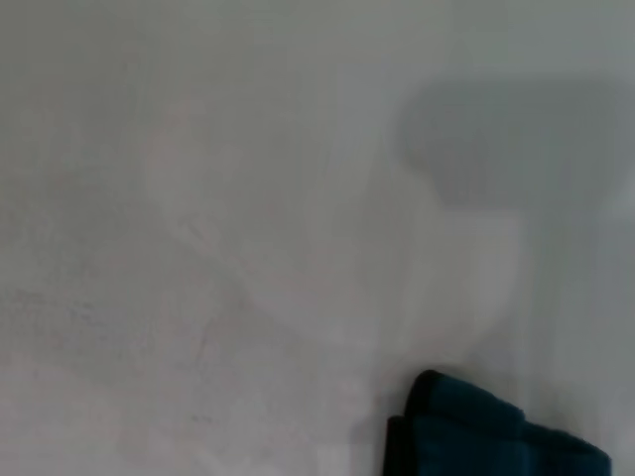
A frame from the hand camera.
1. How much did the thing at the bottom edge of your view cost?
I can't tell its price from a photo.
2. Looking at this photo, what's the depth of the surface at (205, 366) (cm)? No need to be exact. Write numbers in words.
twenty-four centimetres
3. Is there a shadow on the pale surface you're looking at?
Yes, on the right side.
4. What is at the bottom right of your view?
It's a dark, blue-black object with a blocky outline, only partly in view, and I can't be sure what it is.
